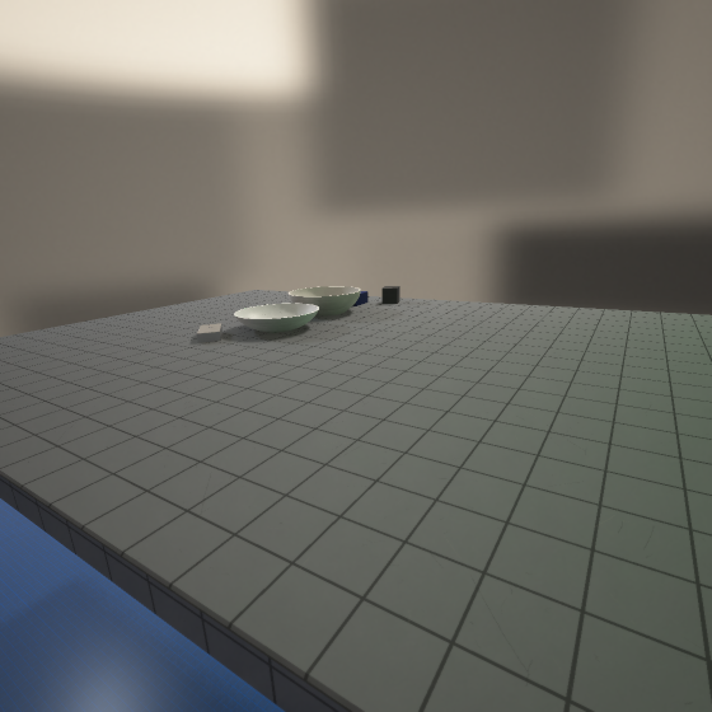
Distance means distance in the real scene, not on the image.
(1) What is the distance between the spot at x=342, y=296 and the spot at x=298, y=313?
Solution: approximately 4 inches
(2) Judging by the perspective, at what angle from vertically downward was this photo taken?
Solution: approximately 73°
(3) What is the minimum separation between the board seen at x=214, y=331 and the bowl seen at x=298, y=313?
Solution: approximately 1 inch
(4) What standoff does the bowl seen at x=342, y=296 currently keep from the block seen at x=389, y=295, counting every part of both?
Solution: approximately 3 inches
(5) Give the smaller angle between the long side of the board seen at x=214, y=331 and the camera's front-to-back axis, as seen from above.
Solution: approximately 13°
